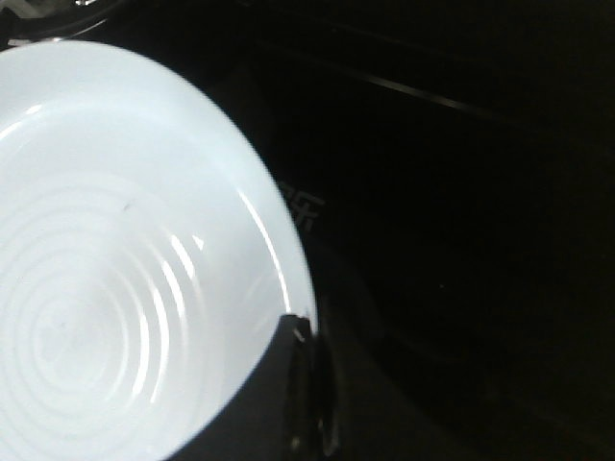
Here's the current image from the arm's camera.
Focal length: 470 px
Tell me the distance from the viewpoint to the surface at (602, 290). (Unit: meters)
about 0.163 metres
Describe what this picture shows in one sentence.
A shiny white round dish with concentric ridges fills the left side, against a very dark surface, with a dark, blurry shape near its edge at the bottom.
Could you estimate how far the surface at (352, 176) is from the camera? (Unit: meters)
about 0.200 metres
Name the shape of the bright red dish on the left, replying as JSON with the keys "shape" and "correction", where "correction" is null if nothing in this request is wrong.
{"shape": "round", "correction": "The dish on the left is white, not bright red."}
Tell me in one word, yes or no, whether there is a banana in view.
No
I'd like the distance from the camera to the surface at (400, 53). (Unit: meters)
about 0.214 metres
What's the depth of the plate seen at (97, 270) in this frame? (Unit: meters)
about 0.141 metres
